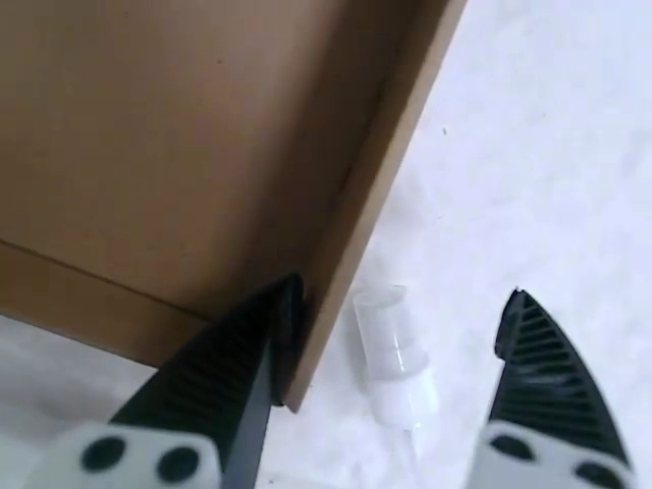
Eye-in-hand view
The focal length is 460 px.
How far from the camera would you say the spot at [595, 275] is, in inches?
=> about 7.2 inches
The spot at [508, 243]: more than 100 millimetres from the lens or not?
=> yes
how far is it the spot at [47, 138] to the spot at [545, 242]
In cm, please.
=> about 17.9 centimetres
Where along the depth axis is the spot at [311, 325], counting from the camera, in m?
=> about 0.115 metres
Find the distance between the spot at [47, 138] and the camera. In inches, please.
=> about 5.7 inches
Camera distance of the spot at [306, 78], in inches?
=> about 6.0 inches
